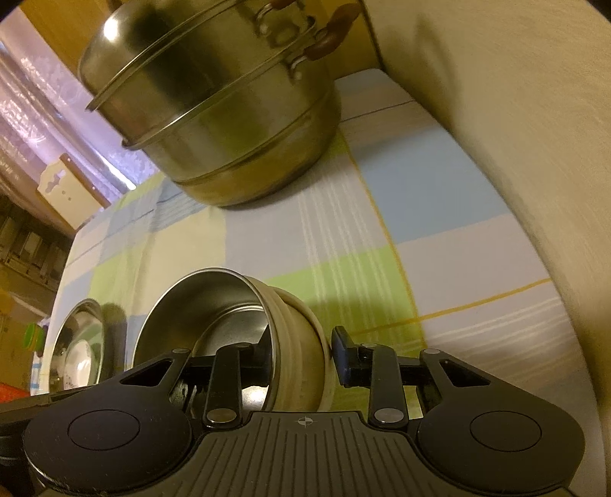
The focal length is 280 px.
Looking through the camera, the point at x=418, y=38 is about 24 cm away.
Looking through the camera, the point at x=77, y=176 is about 106 cm away.
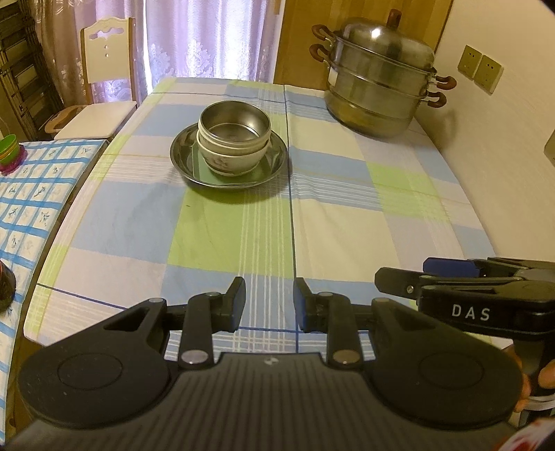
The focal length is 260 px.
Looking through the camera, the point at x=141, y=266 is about 32 cm away.
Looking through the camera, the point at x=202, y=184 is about 39 cm away.
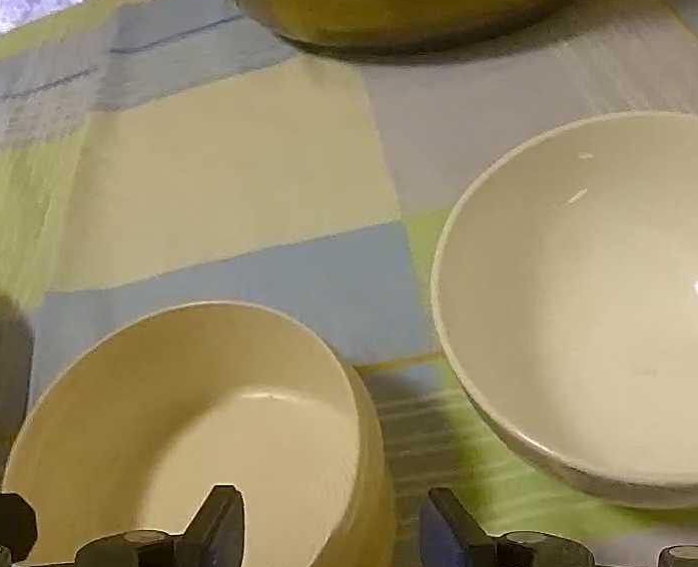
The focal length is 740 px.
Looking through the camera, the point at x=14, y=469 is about 22 cm away.
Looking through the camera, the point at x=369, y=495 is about 19 cm away.
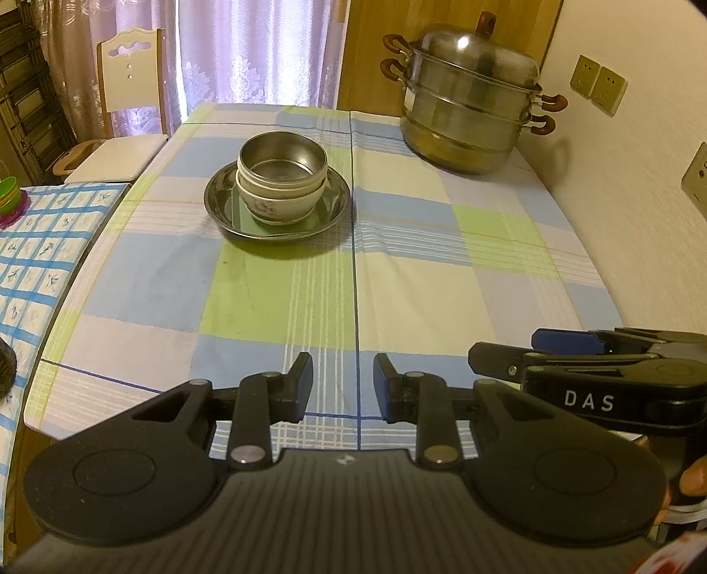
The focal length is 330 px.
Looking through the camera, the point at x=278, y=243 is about 44 cm away.
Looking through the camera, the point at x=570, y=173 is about 59 cm away.
